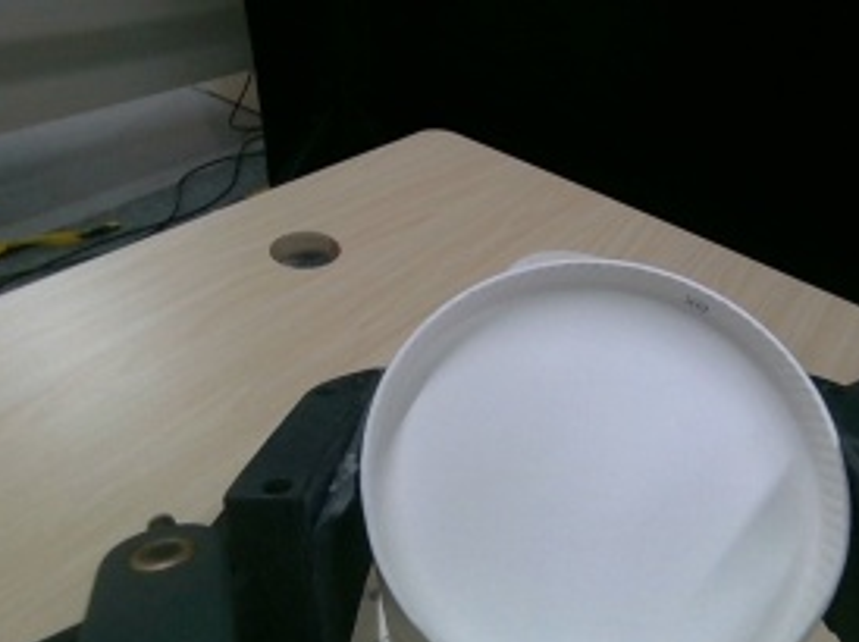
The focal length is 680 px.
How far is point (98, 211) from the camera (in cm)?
175.1
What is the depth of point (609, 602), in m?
0.076
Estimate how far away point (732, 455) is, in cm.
8.4
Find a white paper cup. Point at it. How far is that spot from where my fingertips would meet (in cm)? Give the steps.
Where the fingertips would meet: at (566, 421), depth ≈ 11.4 cm
White paper cup: at (606, 493), depth ≈ 8.1 cm
Ahead = object depth − fingertip depth = 8.1 − 11.4 = -3.3 cm
Right of the fingertips ≈ 0.2 cm
Down from the fingertips ≈ 0.7 cm
Total distance = √(ahead² + right² + down²) = √((-3.3)² + 0.2² + 0.7²) = 3.4 cm
